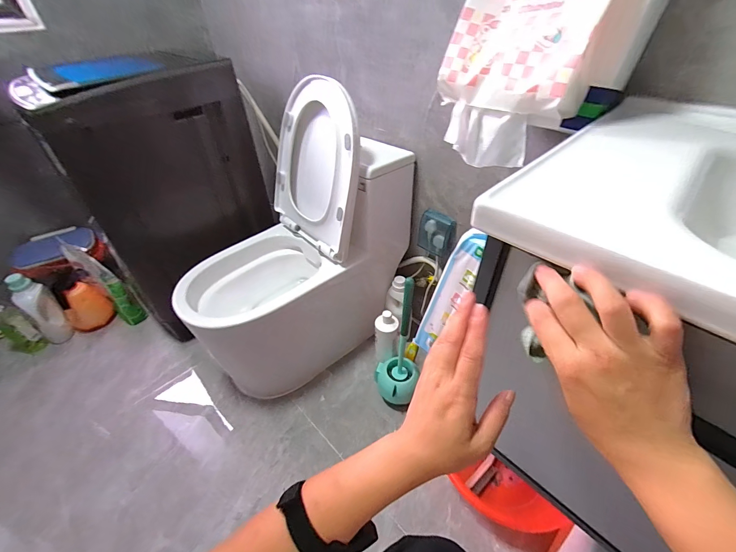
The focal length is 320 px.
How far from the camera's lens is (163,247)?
1122 mm

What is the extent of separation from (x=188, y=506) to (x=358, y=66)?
126.2 centimetres

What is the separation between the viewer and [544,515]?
0.770 m

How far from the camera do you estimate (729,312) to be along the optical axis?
0.210 m

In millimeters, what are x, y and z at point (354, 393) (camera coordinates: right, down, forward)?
(-47, 387, 1061)

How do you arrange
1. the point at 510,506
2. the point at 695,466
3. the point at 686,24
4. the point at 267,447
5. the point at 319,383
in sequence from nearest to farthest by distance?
the point at 695,466 → the point at 686,24 → the point at 510,506 → the point at 267,447 → the point at 319,383

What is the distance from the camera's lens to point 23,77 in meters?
0.996

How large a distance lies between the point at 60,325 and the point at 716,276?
1.752 m

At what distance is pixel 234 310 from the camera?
1.021 m

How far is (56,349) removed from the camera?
1.228 metres

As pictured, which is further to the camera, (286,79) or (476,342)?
(286,79)

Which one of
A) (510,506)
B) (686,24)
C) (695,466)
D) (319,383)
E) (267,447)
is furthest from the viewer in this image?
(319,383)

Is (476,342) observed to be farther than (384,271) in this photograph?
No

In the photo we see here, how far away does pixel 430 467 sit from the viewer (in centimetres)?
29.2

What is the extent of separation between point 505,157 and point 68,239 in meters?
1.642

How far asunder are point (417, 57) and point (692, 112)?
55.5 centimetres

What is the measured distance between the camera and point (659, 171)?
1.117 ft

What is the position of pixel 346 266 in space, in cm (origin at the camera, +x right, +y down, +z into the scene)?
(-6.4, -2.9, 95.5)

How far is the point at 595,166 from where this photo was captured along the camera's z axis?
35.5 cm

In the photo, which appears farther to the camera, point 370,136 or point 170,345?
point 170,345

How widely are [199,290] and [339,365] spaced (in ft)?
1.715

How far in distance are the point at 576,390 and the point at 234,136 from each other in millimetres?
1114

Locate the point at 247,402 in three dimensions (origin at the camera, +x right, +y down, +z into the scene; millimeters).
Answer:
(-395, 415, 1053)
